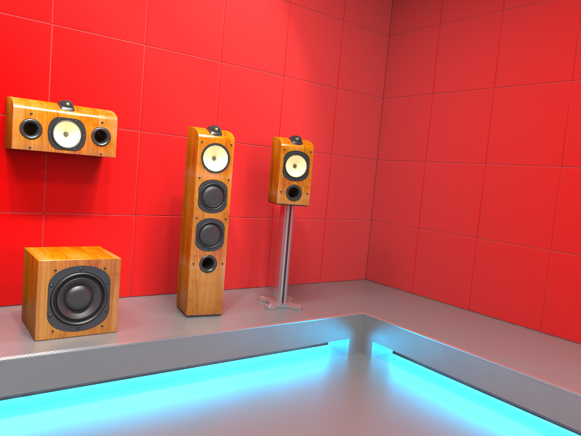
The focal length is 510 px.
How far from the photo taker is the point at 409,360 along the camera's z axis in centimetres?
315

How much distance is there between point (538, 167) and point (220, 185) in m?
1.93

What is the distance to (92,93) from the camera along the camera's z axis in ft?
9.32

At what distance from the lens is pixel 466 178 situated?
354 centimetres

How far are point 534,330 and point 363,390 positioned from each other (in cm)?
124

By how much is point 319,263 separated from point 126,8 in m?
2.21

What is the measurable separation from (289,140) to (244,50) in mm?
757

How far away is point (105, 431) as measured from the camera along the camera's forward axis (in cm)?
202

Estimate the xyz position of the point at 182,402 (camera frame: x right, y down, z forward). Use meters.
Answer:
(-0.49, 0.84, 2.32)

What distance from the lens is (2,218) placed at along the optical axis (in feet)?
8.70

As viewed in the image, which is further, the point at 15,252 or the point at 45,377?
the point at 15,252

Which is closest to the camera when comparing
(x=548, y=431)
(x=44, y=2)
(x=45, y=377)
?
(x=45, y=377)

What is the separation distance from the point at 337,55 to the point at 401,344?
216cm

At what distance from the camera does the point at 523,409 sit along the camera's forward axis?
101 inches

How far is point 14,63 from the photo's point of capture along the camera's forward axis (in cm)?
260

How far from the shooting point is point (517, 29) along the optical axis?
325 cm

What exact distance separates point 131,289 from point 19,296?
0.61 meters

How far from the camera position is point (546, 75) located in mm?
3104

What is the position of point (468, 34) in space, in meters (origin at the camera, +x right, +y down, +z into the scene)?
(1.23, -1.27, 3.54)

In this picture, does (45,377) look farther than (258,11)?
No

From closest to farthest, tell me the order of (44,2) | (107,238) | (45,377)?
(45,377)
(44,2)
(107,238)

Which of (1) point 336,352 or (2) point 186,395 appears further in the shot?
(1) point 336,352

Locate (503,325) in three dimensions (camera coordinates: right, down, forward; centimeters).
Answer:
(133, 67, 319)
